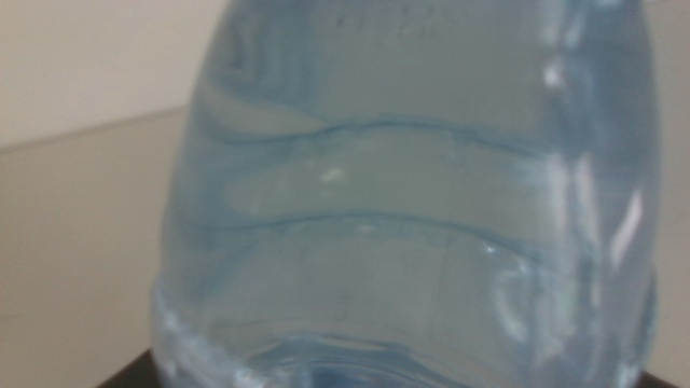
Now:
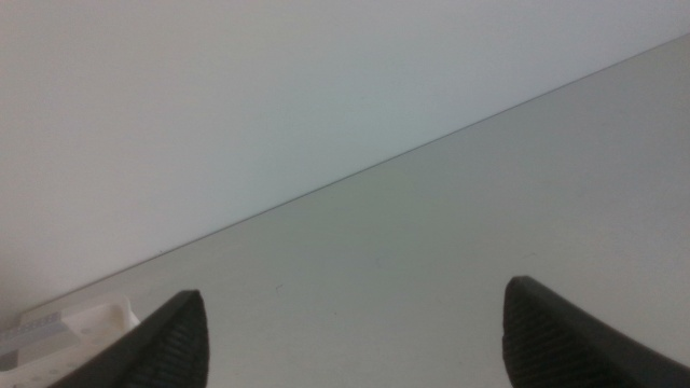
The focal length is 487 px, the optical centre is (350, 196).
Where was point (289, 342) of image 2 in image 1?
out of view
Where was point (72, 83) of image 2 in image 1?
out of view
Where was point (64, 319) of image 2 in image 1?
out of view
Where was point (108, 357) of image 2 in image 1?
on the gripper
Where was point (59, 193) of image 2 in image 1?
out of view
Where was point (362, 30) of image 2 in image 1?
out of view
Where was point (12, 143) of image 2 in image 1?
out of view
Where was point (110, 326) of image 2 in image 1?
out of view
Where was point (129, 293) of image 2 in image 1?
out of view
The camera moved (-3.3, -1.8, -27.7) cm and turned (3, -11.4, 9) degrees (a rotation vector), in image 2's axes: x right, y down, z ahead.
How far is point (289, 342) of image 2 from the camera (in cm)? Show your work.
Same point in image 1: out of view, so can't triangulate
Depth by eye ~ 50.3 cm
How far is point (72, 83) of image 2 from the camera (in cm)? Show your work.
Same point in image 1: out of view, so can't triangulate
Depth by eye ~ 43.9 cm
